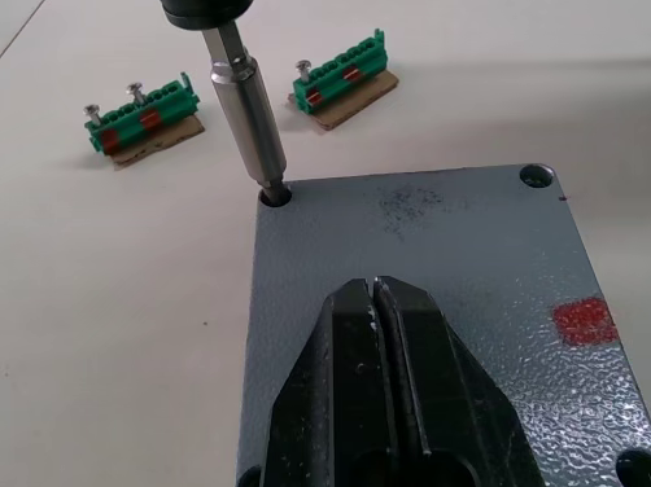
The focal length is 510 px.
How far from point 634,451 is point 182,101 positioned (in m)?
0.208

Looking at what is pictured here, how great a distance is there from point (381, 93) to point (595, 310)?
0.156 m

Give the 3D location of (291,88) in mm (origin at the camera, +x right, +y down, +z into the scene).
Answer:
(-17, -73, 243)

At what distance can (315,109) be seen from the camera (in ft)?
0.737

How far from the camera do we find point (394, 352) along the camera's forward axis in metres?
0.080

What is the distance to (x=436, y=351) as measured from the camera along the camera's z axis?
0.078m

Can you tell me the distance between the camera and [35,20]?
30.6 cm

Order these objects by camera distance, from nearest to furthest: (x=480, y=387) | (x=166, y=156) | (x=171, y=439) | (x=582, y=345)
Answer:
(x=480, y=387)
(x=582, y=345)
(x=171, y=439)
(x=166, y=156)

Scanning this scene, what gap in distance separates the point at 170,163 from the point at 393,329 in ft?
0.539

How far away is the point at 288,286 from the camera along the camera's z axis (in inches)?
4.28

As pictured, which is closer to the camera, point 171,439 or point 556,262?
point 556,262

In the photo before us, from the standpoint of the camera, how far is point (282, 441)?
62 millimetres

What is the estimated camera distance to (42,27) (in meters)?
0.300

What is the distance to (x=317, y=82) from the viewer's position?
0.710 ft

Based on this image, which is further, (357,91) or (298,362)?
(357,91)

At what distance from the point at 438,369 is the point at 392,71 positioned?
0.649ft

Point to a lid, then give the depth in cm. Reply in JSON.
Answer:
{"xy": [490, 314], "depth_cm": 10.2}

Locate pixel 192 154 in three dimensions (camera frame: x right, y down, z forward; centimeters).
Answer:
(-5.8, -3.9, 22.4)
